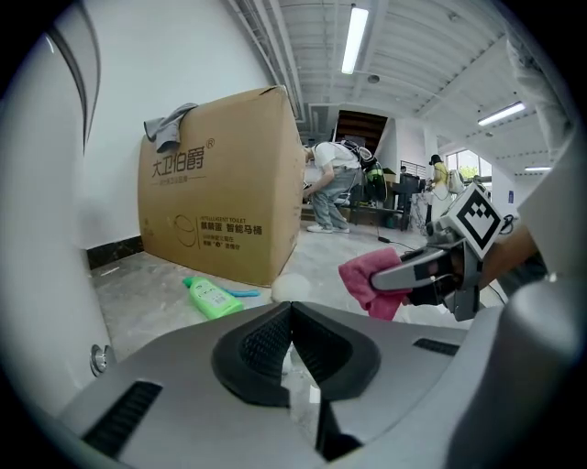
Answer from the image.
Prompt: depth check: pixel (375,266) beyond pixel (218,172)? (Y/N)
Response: N

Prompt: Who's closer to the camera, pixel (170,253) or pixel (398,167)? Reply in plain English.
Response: The closer one is pixel (170,253).

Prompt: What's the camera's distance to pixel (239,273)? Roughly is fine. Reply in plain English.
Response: That's 0.45 metres.

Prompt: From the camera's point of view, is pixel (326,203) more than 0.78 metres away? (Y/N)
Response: Y

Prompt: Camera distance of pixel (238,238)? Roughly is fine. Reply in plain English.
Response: Roughly 0.42 metres.

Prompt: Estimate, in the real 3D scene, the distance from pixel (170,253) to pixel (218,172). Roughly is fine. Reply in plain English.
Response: That's roughly 0.44 metres.

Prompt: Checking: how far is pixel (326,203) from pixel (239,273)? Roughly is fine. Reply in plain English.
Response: Roughly 1.25 metres in a straight line.

